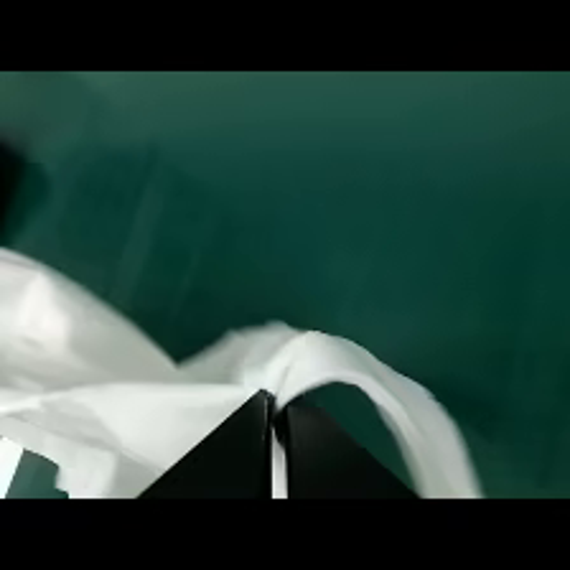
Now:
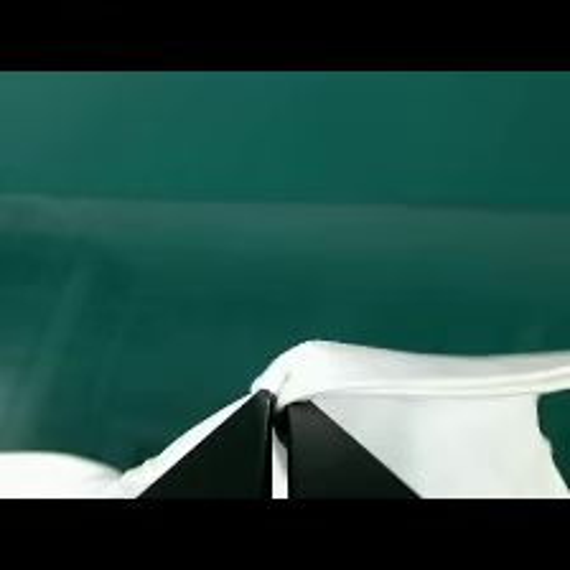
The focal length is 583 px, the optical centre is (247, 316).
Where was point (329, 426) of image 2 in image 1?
on the gripper
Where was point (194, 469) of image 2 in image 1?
on the gripper
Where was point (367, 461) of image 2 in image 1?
on the gripper
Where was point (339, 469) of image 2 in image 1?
on the gripper
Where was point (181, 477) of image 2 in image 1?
on the gripper
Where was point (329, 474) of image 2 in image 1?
on the gripper
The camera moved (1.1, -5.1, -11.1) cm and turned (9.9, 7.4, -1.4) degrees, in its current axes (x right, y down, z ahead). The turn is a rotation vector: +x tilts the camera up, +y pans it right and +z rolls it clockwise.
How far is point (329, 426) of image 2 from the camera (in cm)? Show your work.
In image 1: it moves with the camera, so can't triangulate
Depth ≈ 13.9 cm
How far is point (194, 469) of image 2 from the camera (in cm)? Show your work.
In image 1: it moves with the camera, so can't triangulate
Depth ≈ 11.3 cm
